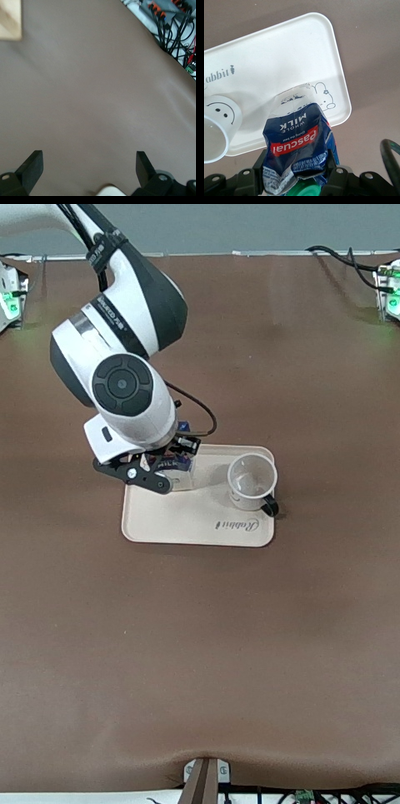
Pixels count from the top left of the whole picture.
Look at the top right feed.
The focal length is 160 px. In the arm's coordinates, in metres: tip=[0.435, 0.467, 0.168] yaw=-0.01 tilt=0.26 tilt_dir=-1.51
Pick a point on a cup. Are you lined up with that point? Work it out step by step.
Cup: at (209, 127)
Spot straight below the gripper: (299, 98)
Error right in the image ≈ -0.171 m
Error up in the image ≈ -0.041 m
Image right, in the arm's axes = (cos(yaw), sin(yaw)) = (cos(-0.01), sin(-0.01)) = (1.000, -0.010)
Image up, in the arm's axes = (-sin(yaw), cos(yaw)) = (0.010, 1.000)
Move = error right × image right + error up × image up = -0.171 × (1.000, -0.010) + (-0.041) × (0.010, 1.000) = (-0.171, -0.039) m
Target = tip + move = (0.435, 0.467) + (-0.171, -0.039) = (0.264, 0.428) m
Distance to move = √((-0.171)² + (-0.039)²) = 0.175 m
Lined up (within 0.02 m)? 0.175 ≥ 0.02, so no
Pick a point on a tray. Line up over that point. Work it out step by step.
Tray: at (266, 61)
Spot straight below the gripper: (299, 98)
Error right in the image ≈ -0.058 m
Error up in the image ≈ 0.074 m
Image right, in the arm's axes = (cos(yaw), sin(yaw)) = (cos(-0.01), sin(-0.01)) = (1.000, -0.010)
Image up, in the arm's axes = (-sin(yaw), cos(yaw)) = (0.010, 1.000)
Move = error right × image right + error up × image up = -0.058 × (1.000, -0.010) + 0.074 × (0.010, 1.000) = (-0.057, 0.075) m
Target = tip + move = (0.435, 0.467) + (-0.057, 0.075) = (0.378, 0.542) m
Distance to move = √((-0.057)² + 0.075²) = 0.094 m
Lined up before the move (within 0.02 m)? 0.094 ≥ 0.02, so no
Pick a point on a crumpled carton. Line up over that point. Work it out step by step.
Crumpled carton: at (296, 139)
Spot straight below the gripper: (299, 98)
Error right in the image ≈ 0.001 m
Error up in the image ≈ 0.030 m (as if seen from straight overhead; perspective puts the point's pixel below the landing spot)
Image right, in the arm's axes = (cos(yaw), sin(yaw)) = (cos(-0.01), sin(-0.01)) = (1.000, -0.010)
Image up, in the arm's axes = (-sin(yaw), cos(yaw)) = (0.010, 1.000)
Move = error right × image right + error up × image up = 0.001 × (1.000, -0.010) + 0.030 × (0.010, 1.000) = (0.001, 0.030) m
Target = tip + move = (0.435, 0.467) + (0.001, 0.030) = (0.436, 0.497) m
Distance to move = √(0.001² + 0.030²) = 0.030 m
Lined up before the move (within 0.02 m)? 0.030 ≥ 0.02, so no
